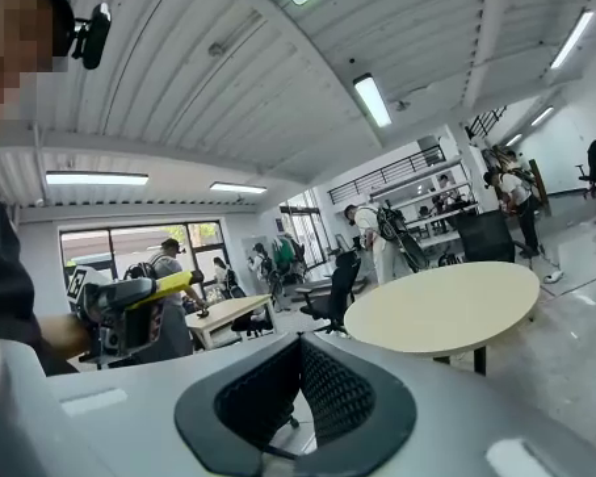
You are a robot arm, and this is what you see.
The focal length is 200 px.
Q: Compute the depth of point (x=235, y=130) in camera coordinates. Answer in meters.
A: 2.273
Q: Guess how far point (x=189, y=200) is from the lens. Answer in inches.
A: 153.1
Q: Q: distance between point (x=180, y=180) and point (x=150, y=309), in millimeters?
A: 3409
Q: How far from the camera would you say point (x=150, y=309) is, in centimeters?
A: 25.9
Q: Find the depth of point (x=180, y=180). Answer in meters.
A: 2.977
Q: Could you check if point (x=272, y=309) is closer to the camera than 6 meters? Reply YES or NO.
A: YES
